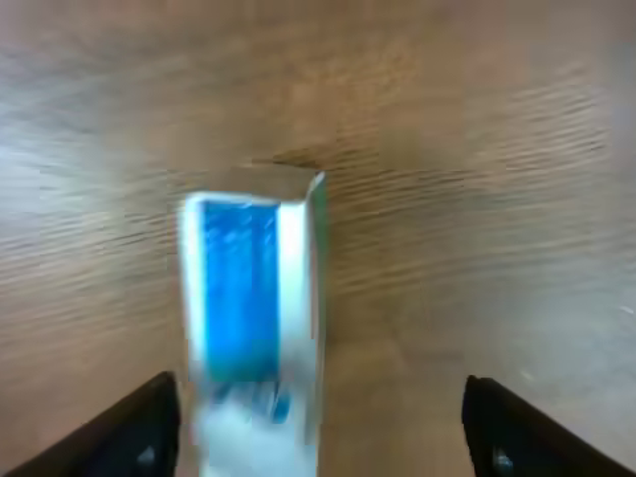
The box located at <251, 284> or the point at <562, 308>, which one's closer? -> box located at <251, 284>
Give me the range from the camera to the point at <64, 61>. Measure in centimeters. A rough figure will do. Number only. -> 12
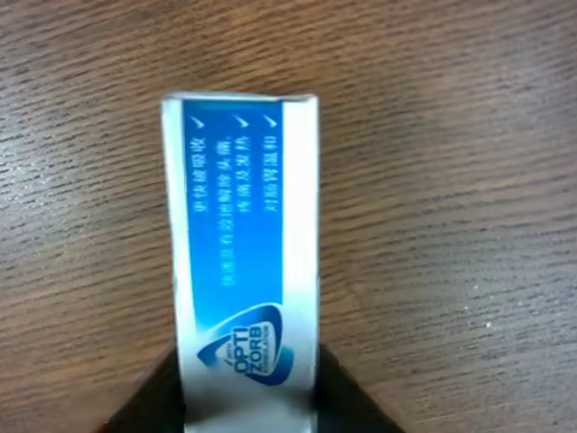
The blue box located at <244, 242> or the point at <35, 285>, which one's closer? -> blue box located at <244, 242>
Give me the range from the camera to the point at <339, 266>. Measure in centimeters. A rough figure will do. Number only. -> 12
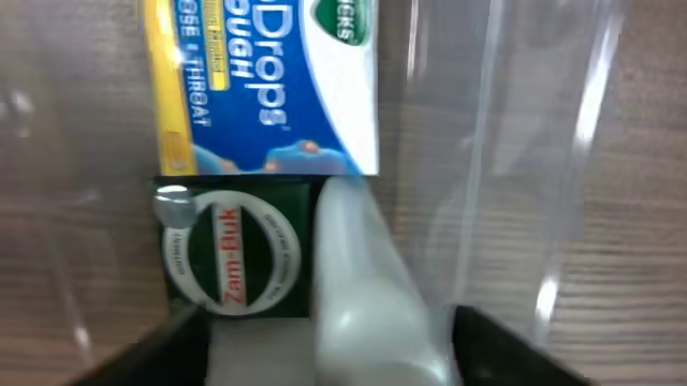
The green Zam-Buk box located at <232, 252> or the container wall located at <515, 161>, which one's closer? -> green Zam-Buk box
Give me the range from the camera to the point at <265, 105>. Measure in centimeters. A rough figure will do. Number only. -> 12
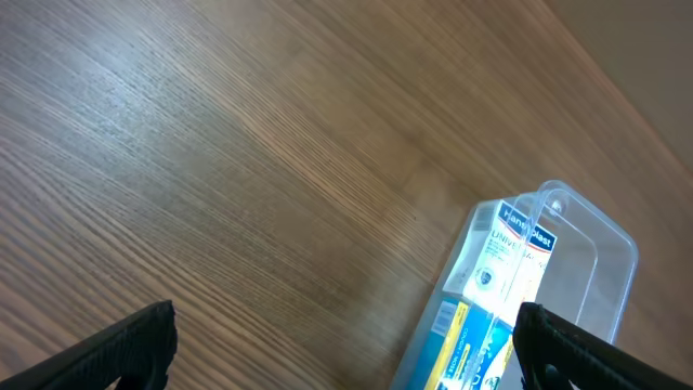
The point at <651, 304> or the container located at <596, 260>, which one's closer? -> container located at <596, 260>
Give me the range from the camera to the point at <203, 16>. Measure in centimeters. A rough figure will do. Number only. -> 31
